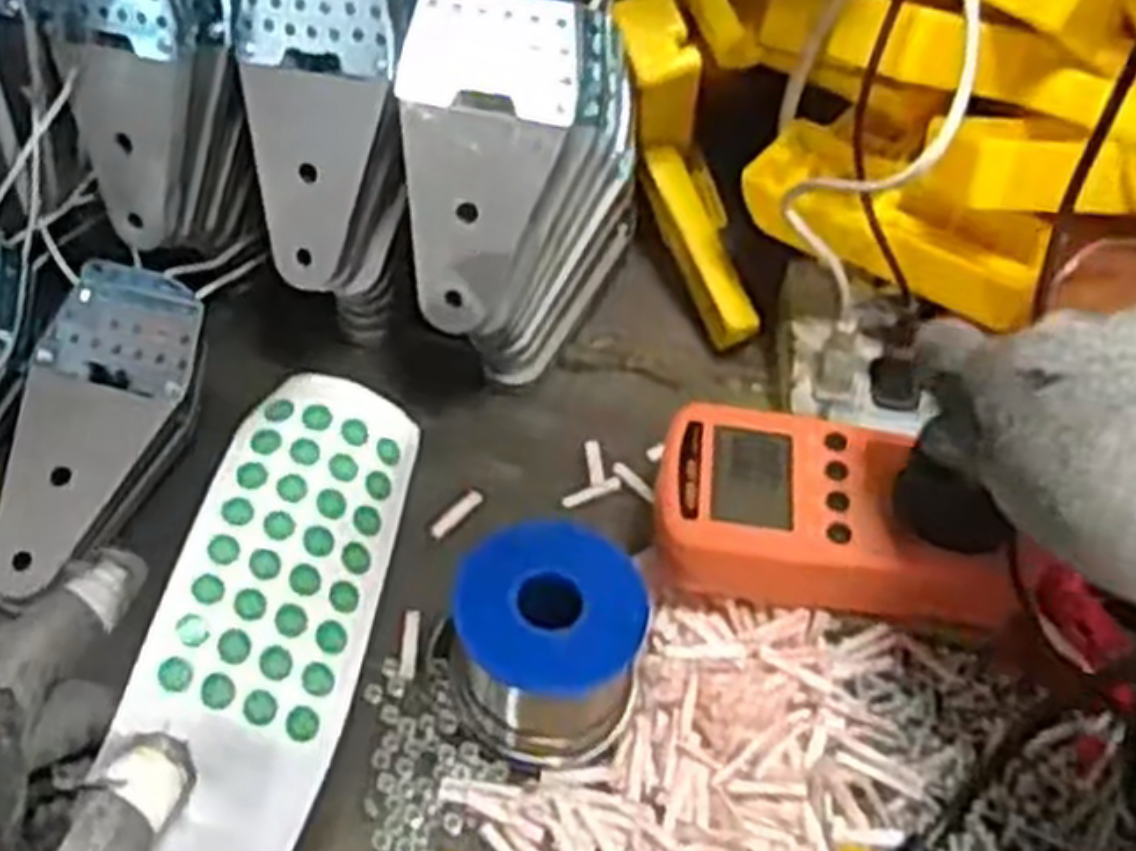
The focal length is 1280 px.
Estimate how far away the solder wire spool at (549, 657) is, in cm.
45.6
